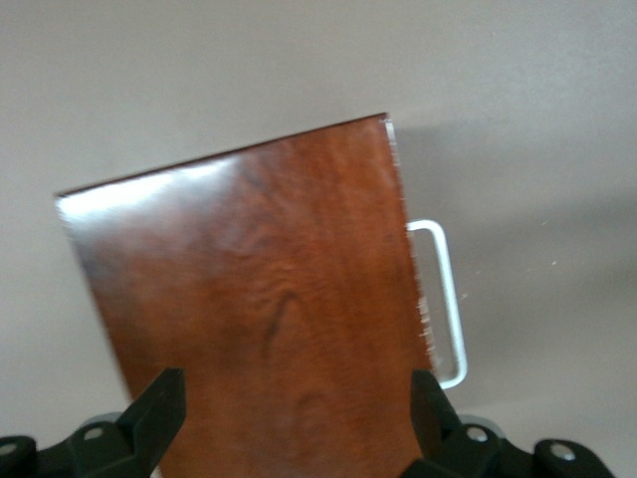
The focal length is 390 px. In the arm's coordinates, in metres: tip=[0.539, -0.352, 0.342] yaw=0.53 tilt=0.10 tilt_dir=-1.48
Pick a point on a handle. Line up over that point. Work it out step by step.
Handle: pixel (425, 224)
Going straight down, the gripper lands at: (315, 293)
Error right in the image ≈ 0.130 m
Error up in the image ≈ 0.025 m
Image right, in the arm's axes = (cos(yaw), sin(yaw)) = (cos(0.53), sin(0.53)) = (0.863, 0.506)
Image up, in the arm's axes = (-sin(yaw), cos(yaw)) = (-0.506, 0.863)
Move = error right · image right + error up · image up = 0.130 · (0.863, 0.506) + 0.025 · (-0.506, 0.863) = (0.100, 0.087) m
New position = tip + move = (0.539, -0.352) + (0.100, 0.087) = (0.639, -0.265) m
Length of the move = √(0.100² + 0.087²) = 0.133 m
Lined up to begin with (within 0.02 m)? 0.133 ≥ 0.02, so no
